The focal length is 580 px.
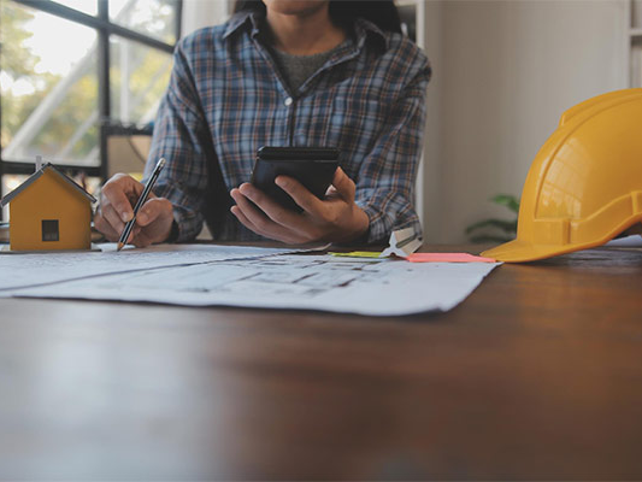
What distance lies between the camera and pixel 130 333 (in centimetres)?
26

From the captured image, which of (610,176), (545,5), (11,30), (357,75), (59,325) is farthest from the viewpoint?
(545,5)

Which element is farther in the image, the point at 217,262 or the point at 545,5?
the point at 545,5

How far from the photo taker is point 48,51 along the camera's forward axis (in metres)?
2.53

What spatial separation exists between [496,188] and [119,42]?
1.95m

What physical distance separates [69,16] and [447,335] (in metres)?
2.63

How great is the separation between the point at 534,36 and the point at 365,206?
2.17 m

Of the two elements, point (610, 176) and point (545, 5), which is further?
point (545, 5)

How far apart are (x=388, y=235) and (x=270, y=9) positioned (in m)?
0.62

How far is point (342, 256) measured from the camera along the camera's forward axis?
64 centimetres

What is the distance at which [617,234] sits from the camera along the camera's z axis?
22.2 inches

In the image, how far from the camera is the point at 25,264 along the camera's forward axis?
56 cm

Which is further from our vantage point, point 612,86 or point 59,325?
point 612,86

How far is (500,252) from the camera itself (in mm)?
667

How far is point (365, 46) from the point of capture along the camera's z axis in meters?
1.34

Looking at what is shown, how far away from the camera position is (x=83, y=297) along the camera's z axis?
1.16ft

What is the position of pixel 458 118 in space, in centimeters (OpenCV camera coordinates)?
(69, -62, 292)

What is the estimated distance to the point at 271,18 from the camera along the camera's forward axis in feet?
4.52

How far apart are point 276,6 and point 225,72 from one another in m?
0.18

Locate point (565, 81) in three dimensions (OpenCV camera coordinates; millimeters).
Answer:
(1161, -758, 2722)

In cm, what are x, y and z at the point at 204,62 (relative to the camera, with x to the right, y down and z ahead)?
(-26, -41, 133)

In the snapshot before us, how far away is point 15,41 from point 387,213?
2.01m

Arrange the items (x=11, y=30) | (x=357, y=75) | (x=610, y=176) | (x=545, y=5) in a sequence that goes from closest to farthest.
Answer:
(x=610, y=176)
(x=357, y=75)
(x=11, y=30)
(x=545, y=5)
